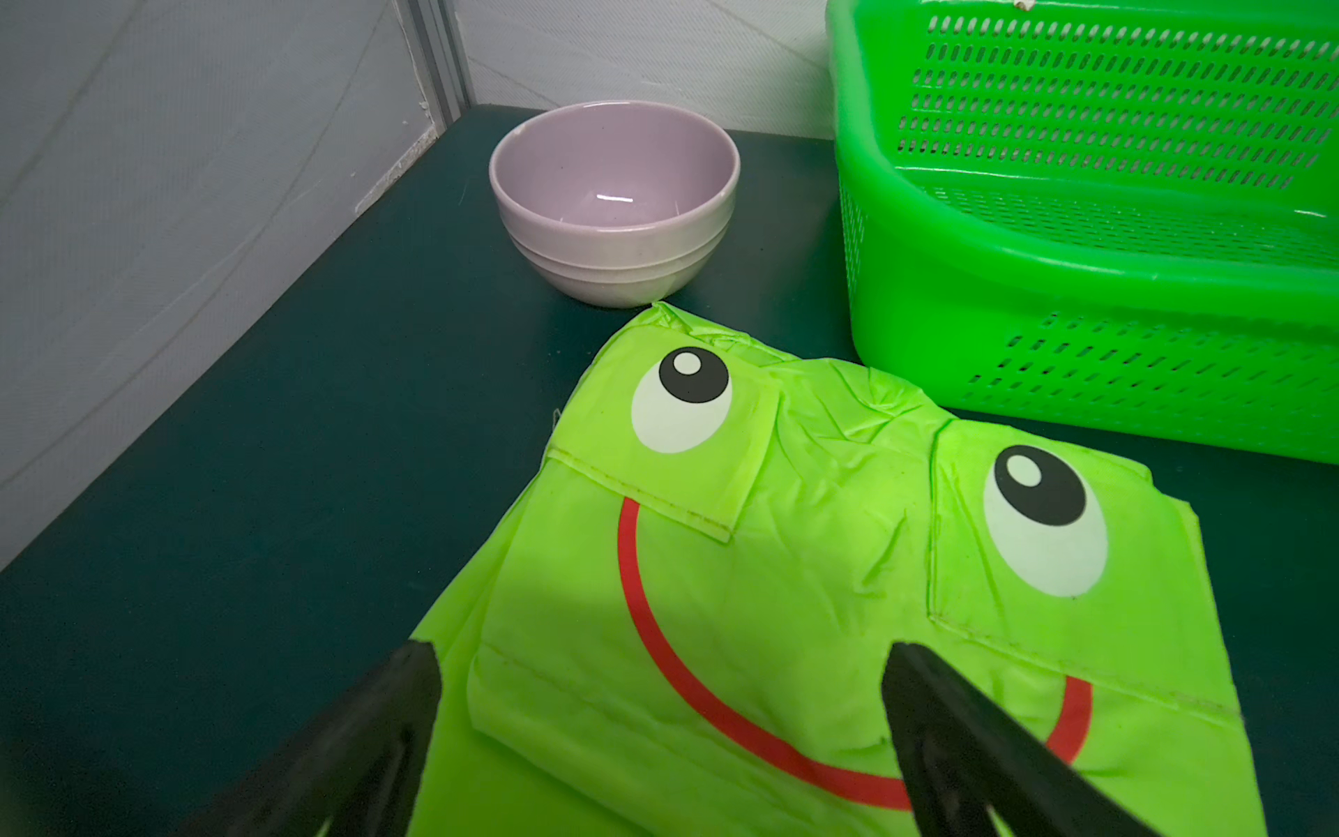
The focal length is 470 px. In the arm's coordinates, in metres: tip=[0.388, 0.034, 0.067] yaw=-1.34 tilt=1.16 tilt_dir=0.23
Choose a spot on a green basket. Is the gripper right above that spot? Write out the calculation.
Green basket: pixel (1090, 164)
Going straight down, the gripper lands at: (664, 710)
Offset right in the image: about 0.278 m
Offset up in the image: about 0.287 m
Image right, in the arm's axes = (cos(yaw), sin(yaw)) = (cos(-1.34), sin(-1.34)) = (0.229, -0.973)
Image up, in the arm's axes = (-sin(yaw), cos(yaw)) = (0.973, 0.229)
Move = offset right * image right + offset up * image up = 0.278 * (0.229, -0.973) + 0.287 * (0.973, 0.229) = (0.343, -0.205) m
Target = tip + move = (0.388, 0.034) + (0.343, -0.205) = (0.731, -0.171) m
Length of the move = sqrt(0.343^2 + (-0.205)^2) = 0.400 m
Lined up (within 0.02 m)? 0.400 >= 0.02, so no
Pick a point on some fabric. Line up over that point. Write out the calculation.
Fabric: pixel (764, 518)
Going straight down, the gripper lands at: (664, 710)
Offset right in the image: about 0.034 m
Offset up in the image: about 0.053 m
Image right, in the arm's axes = (cos(yaw), sin(yaw)) = (cos(-1.34), sin(-1.34)) = (0.229, -0.973)
Image up, in the arm's axes = (-sin(yaw), cos(yaw)) = (0.973, 0.229)
Move = offset right * image right + offset up * image up = 0.034 * (0.229, -0.973) + 0.053 * (0.973, 0.229) = (0.059, -0.021) m
Target = tip + move = (0.388, 0.034) + (0.059, -0.021) = (0.447, 0.013) m
Length of the move = sqrt(0.059^2 + (-0.021)^2) = 0.063 m
Lined up already (within 0.02 m)? 0.063 >= 0.02, so no
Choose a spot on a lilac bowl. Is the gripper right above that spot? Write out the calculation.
Lilac bowl: pixel (616, 178)
Going straight down, the gripper lands at: (664, 710)
Offset right in the image: about -0.027 m
Offset up in the image: about 0.243 m
Image right, in the arm's axes = (cos(yaw), sin(yaw)) = (cos(-1.34), sin(-1.34)) = (0.229, -0.973)
Image up, in the arm's axes = (-sin(yaw), cos(yaw)) = (0.973, 0.229)
Move = offset right * image right + offset up * image up = -0.027 * (0.229, -0.973) + 0.243 * (0.973, 0.229) = (0.230, 0.082) m
Target = tip + move = (0.388, 0.034) + (0.230, 0.082) = (0.618, 0.116) m
Length of the move = sqrt(0.230^2 + 0.082^2) = 0.244 m
Lined up (within 0.02 m)? 0.244 >= 0.02, so no
